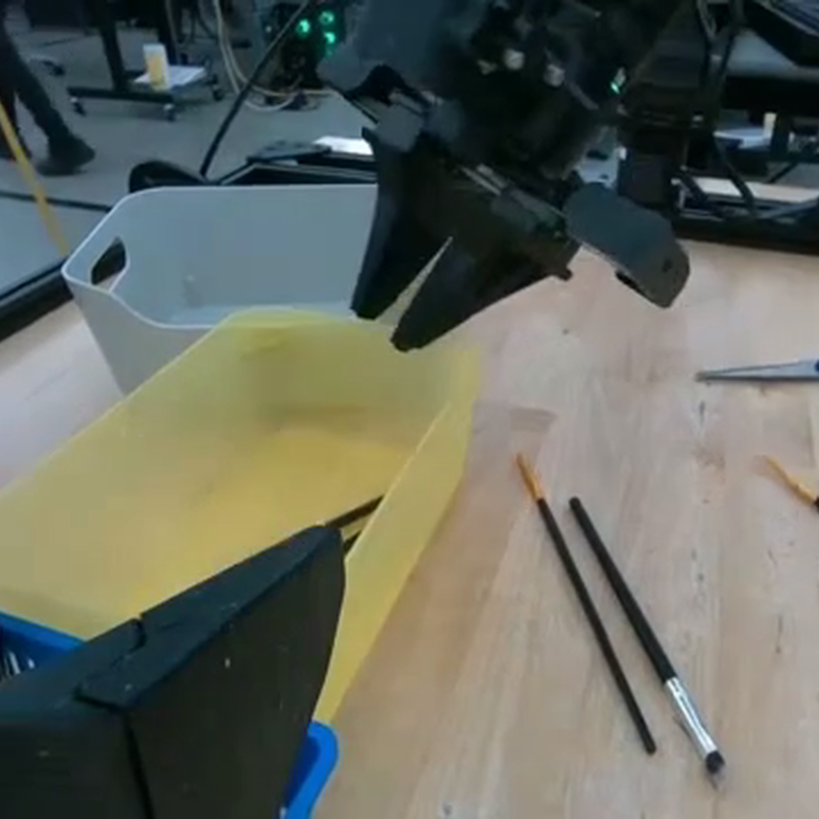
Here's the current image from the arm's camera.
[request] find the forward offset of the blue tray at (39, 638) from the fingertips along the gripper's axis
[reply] 7.4 cm
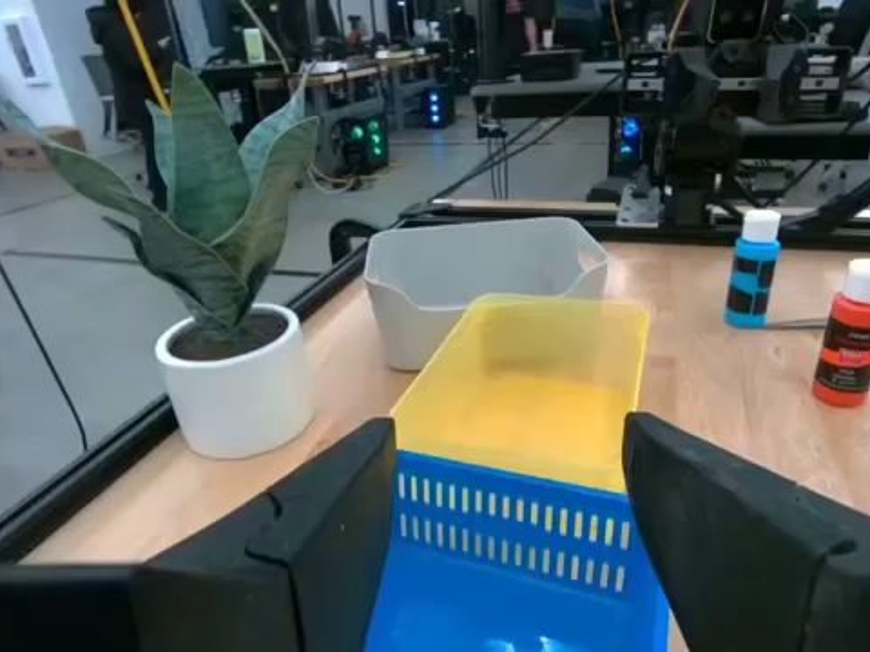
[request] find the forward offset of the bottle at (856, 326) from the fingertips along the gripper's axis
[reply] 25.7 cm
